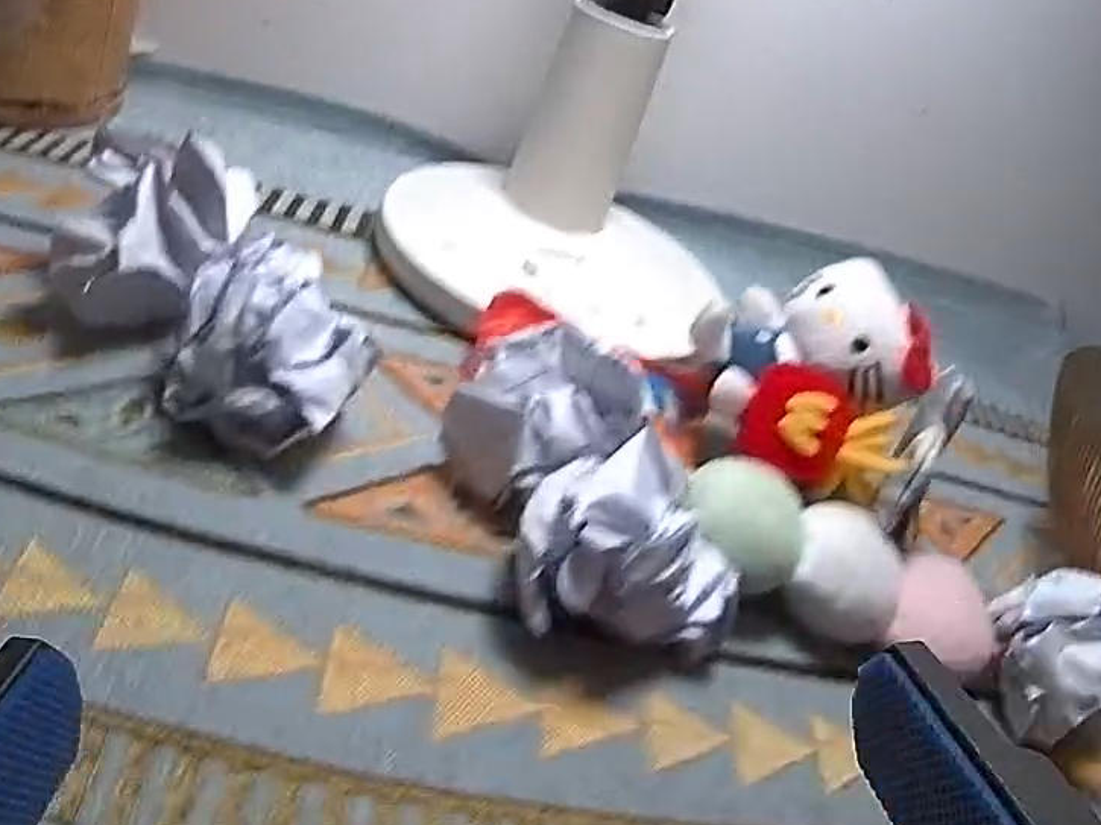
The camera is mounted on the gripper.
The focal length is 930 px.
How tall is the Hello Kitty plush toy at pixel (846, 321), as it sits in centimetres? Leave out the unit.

7.8

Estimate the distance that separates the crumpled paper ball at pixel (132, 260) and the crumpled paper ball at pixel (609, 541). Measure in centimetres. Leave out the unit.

15.7

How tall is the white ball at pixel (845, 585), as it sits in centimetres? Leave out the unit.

3.0

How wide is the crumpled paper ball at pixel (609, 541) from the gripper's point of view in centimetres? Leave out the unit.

4.9

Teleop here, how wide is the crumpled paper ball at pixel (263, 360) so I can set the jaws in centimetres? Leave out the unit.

5.4

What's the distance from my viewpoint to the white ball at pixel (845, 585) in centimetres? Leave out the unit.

25.5

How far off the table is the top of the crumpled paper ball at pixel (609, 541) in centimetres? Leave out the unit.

4.9

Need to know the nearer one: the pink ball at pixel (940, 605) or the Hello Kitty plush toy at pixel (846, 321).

pink ball

